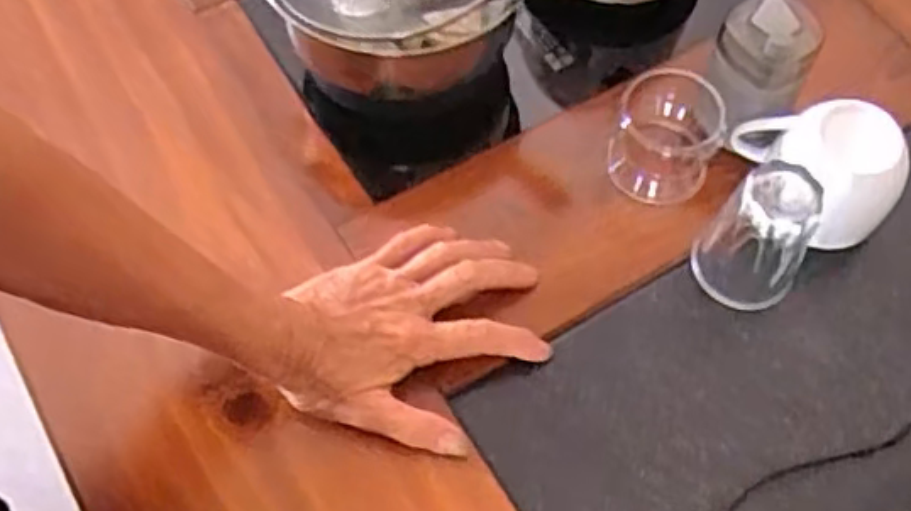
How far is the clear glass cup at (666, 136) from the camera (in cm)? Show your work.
Opposite edges: (664, 67), (664, 206)
Real size ≈ 8.6 cm
Size in the image = 206 − 67 = 139 px
Focal length ≈ 990 px
Depth = focal length × real size ÷ size in the image = 990 × 8.6 ÷ 139 = 61.3 cm
